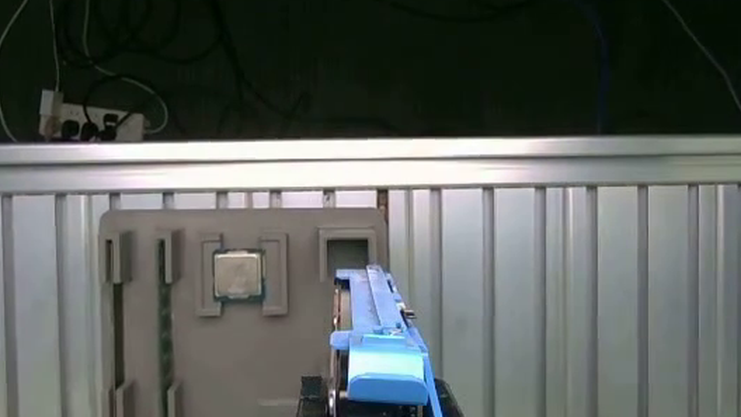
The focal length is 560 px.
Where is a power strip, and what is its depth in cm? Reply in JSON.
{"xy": [56, 114], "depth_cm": 120.2}
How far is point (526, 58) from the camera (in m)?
1.27
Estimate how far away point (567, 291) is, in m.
0.42
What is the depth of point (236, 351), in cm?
40.5
